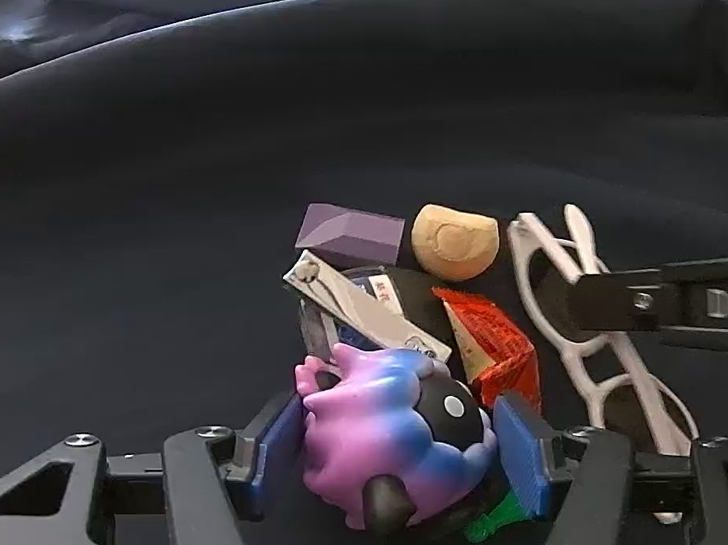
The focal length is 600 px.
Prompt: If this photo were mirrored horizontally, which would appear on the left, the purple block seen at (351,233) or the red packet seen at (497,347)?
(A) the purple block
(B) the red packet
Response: B

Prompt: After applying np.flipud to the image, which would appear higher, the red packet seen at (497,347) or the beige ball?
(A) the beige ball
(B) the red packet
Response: B

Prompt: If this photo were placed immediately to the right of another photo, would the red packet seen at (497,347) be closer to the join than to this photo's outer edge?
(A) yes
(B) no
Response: B

